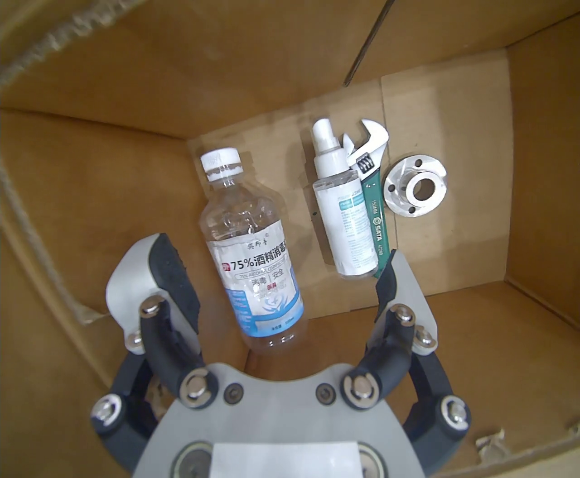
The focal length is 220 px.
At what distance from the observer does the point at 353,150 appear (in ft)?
0.661

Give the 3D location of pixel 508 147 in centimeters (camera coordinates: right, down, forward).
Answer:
(22.5, -9.4, 19.6)

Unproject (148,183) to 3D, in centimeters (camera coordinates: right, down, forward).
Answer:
(-9.8, -4.4, 15.8)

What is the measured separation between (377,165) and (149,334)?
0.216 meters

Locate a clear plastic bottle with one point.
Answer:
(251, 254)

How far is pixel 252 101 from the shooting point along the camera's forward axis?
16.1cm

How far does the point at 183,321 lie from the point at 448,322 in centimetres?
25.3

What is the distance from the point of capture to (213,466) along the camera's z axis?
0.044m

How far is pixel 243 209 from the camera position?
0.582 ft

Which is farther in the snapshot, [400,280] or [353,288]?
[353,288]

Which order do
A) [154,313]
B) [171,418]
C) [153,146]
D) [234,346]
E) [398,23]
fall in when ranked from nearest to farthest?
[171,418] → [154,313] → [398,23] → [153,146] → [234,346]

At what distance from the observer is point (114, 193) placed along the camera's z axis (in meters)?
0.130

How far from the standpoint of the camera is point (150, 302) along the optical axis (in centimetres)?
7.7

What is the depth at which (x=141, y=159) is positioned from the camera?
0.156m

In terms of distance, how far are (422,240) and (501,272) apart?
10.8 centimetres

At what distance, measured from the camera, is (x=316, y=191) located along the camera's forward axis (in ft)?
0.681

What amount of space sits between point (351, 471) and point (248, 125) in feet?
0.767

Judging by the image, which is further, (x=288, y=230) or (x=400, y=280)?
(x=288, y=230)
